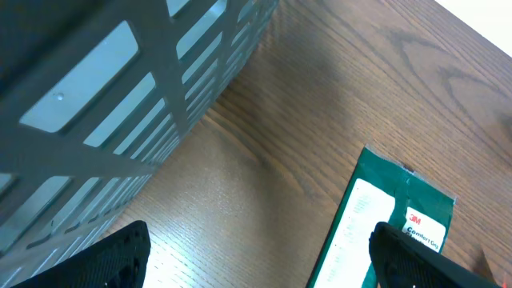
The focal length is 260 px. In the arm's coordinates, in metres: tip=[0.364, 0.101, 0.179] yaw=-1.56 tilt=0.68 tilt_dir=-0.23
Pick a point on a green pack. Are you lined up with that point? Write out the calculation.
Green pack: pixel (388, 196)
Going straight down, the gripper lands at: (221, 210)
Error right in the picture: about 0.192 m
Error up in the picture: about 0.017 m
Picture right, in the arm's axes = (cos(yaw), sin(yaw)) = (cos(-1.56), sin(-1.56)) = (0.011, -1.000)
Picture up, in the arm's axes = (-sin(yaw), cos(yaw)) = (1.000, 0.011)
Move = error right * picture right + error up * picture up = 0.192 * (0.011, -1.000) + 0.017 * (1.000, 0.011) = (0.019, -0.192) m
Target = tip + move = (0.364, 0.101) + (0.019, -0.192) = (0.383, -0.091) m
Distance to move = sqrt(0.019^2 + (-0.192)^2) = 0.193 m
Lined up (within 0.02 m)? 0.193 >= 0.02, so no
